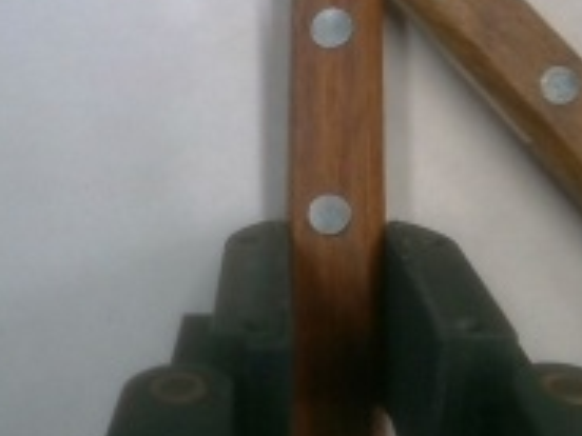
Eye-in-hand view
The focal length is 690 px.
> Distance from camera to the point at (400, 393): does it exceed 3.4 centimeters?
Yes.
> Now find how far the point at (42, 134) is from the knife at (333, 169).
Roughly 5.3 centimeters in a straight line.
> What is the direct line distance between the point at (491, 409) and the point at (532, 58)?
Straight line: 6.0 centimeters.
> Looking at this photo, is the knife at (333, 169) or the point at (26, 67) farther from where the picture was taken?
The point at (26, 67) lies farther out.
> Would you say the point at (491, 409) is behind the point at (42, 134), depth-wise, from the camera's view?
No.
